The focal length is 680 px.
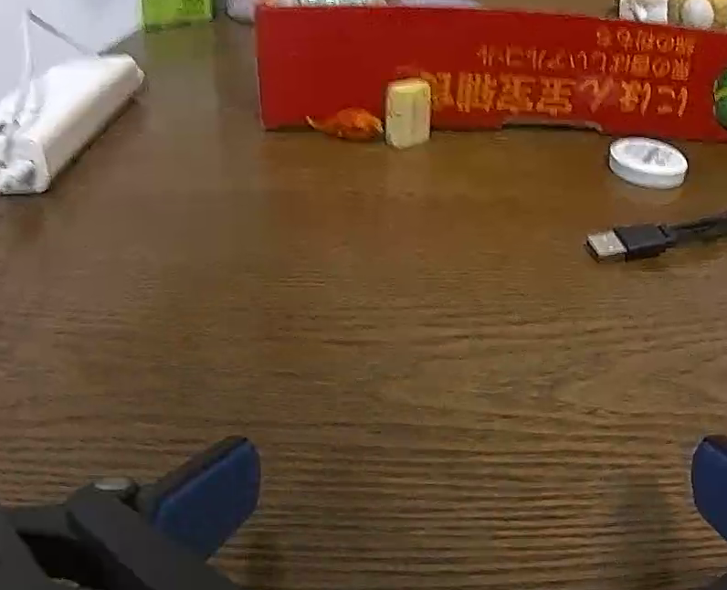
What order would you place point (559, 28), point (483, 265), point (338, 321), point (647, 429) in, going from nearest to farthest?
point (647, 429), point (338, 321), point (483, 265), point (559, 28)

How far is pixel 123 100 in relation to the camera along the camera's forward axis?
400mm

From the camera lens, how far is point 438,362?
208 millimetres

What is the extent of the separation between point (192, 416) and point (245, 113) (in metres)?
0.244

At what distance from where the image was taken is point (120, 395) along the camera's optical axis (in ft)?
0.654

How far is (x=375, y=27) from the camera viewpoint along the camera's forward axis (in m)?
0.326

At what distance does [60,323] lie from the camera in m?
0.229

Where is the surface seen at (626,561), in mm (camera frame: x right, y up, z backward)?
(60, -64, -144)

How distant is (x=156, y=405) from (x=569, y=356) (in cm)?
12.7

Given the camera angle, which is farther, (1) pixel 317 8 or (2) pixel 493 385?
(1) pixel 317 8

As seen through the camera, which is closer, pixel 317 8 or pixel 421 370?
pixel 421 370

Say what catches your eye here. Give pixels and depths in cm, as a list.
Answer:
- red cardboard box (539, 84): 34.0 cm
- white power bank (46, 125): 31.4 cm

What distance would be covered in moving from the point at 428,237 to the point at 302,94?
0.131 metres

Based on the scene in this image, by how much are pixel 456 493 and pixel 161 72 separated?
0.413 metres

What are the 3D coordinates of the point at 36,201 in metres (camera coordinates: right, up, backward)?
(-0.163, 0.044, -0.308)

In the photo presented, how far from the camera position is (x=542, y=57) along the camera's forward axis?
0.329 metres

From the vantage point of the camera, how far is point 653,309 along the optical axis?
22.5cm

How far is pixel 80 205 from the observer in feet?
0.986
